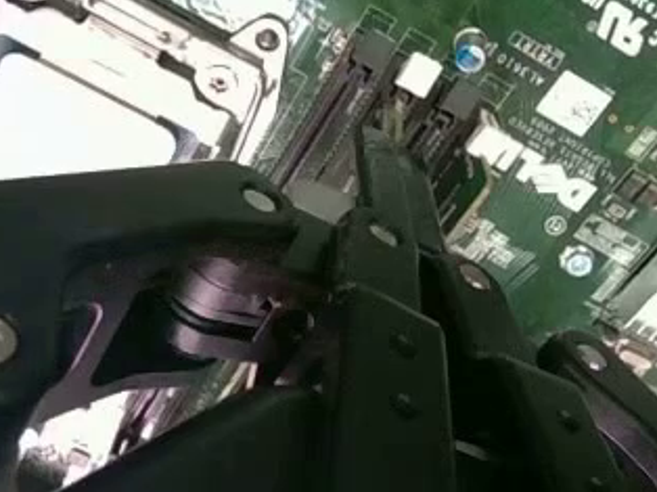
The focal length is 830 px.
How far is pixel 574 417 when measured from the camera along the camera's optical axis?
0.329 feet

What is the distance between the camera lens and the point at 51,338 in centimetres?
7.8

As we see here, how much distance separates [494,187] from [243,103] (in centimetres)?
6.3

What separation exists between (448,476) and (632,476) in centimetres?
4.4

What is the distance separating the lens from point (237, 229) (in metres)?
0.112

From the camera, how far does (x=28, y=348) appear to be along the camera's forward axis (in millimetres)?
75

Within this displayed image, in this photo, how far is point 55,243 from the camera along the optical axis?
0.293 ft

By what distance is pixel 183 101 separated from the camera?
7.27 inches

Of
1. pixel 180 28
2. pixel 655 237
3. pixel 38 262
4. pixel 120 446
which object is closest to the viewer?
pixel 38 262

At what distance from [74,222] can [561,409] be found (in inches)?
2.42

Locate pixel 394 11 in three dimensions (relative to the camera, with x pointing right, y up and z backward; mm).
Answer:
(14, 50, -177)

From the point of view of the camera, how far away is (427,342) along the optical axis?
101 millimetres

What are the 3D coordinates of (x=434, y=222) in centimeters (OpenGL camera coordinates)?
(1.8, 0.4, -14.5)

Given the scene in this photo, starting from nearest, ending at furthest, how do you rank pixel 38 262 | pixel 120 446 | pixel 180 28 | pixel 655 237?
1. pixel 38 262
2. pixel 180 28
3. pixel 655 237
4. pixel 120 446

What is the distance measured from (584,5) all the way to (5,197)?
13.0 centimetres

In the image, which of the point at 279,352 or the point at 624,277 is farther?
the point at 624,277

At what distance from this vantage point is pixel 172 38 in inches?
7.03

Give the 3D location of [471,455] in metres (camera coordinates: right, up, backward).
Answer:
(0.017, -0.024, -0.098)

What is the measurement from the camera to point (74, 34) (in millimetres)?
178

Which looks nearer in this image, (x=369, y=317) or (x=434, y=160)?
(x=369, y=317)

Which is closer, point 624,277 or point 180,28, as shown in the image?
point 180,28

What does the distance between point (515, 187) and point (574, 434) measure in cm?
10.9

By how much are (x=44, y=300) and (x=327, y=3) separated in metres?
0.115
